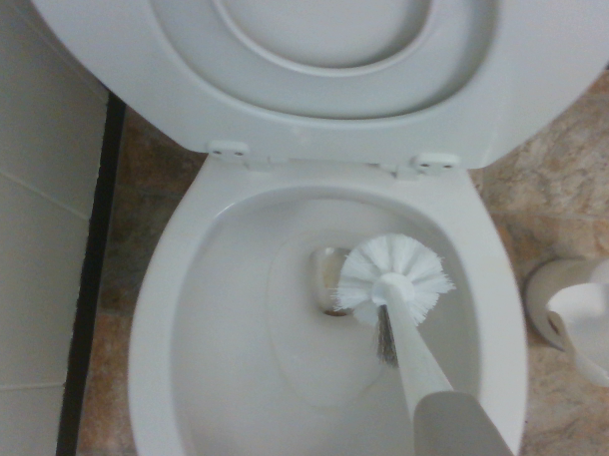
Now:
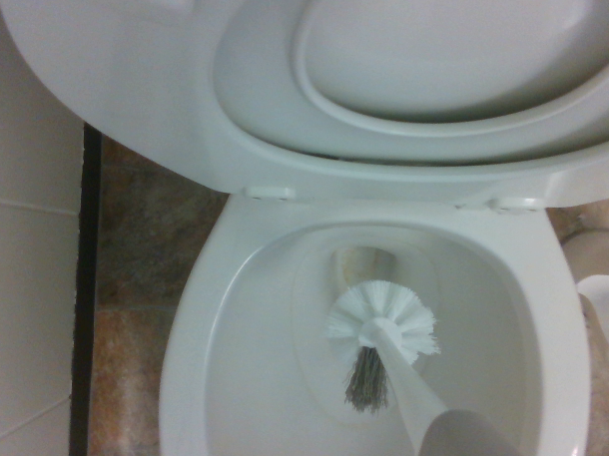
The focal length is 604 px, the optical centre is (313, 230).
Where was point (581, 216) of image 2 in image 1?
[553, 245]
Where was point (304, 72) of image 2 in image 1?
out of view
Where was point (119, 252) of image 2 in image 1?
[124, 262]
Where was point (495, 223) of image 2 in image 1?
[430, 192]
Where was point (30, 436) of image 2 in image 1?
[21, 404]
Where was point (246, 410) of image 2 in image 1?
[213, 371]
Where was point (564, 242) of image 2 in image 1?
[536, 269]
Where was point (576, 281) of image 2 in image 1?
[545, 302]
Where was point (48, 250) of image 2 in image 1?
[58, 241]
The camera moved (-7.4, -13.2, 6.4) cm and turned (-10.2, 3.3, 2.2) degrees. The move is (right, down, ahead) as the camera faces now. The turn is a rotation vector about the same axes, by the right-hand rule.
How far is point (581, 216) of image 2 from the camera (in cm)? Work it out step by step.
Match in image 1: (553, 245)
Lens distortion: small
With the camera's turn undone = (553, 245) rotated by (10.2, -3.3, -2.2) degrees = (515, 129)
Disparity in y = 129 − 216 = -87 px
Pixels from centre = 129 − 230 = -101 px
Depth = (focal length × move down − pixels from centre × move ahead) ÷ disparity = (604 × (-13.2) − (-101) × 6.4) ÷ (-87) = (-7972.8 − (-646.4)) ÷ (-87) = -7326.4 ÷ (-87) = 84.2 cm
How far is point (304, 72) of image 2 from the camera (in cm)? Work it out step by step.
Match in image 1: out of view, so can't triangulate
Depth ≈ 27.8 cm
